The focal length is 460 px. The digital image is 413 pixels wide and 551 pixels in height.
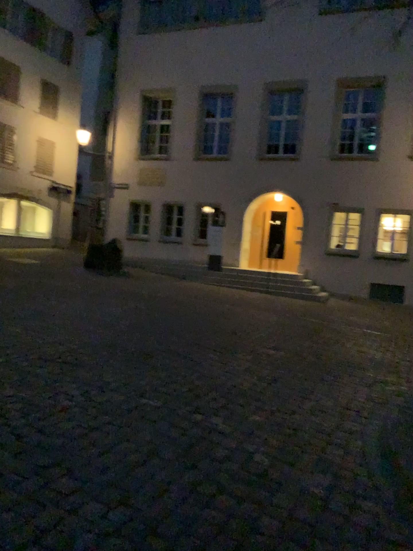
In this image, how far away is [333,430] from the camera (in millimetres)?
3447

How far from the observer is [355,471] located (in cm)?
278

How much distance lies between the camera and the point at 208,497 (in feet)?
7.70

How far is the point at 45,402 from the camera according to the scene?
3.35 metres

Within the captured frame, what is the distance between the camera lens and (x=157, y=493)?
2.32 metres

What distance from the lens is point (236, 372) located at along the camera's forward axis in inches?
187

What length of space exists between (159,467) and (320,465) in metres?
1.01

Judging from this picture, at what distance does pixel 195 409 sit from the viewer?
3.60 metres

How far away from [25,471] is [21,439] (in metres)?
0.39

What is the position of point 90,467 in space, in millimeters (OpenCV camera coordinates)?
(-633, 1084, 2508)

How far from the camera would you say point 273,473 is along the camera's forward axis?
8.77 ft

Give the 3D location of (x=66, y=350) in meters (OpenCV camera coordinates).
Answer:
(-1.44, 0.84, 4.74)

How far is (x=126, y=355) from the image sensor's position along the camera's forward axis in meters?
4.88

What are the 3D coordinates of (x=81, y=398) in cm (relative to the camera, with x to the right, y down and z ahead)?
(-95, 99, 352)

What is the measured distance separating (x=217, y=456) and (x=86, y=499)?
90cm
